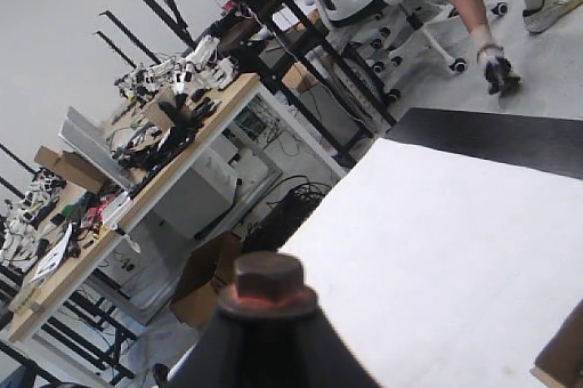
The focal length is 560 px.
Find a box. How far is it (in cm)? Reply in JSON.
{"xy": [207, 274], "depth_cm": 239.4}
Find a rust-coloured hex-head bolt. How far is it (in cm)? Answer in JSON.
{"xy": [270, 289], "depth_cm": 10.4}
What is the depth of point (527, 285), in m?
0.504
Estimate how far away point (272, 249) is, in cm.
216.8
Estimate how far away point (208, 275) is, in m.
2.363
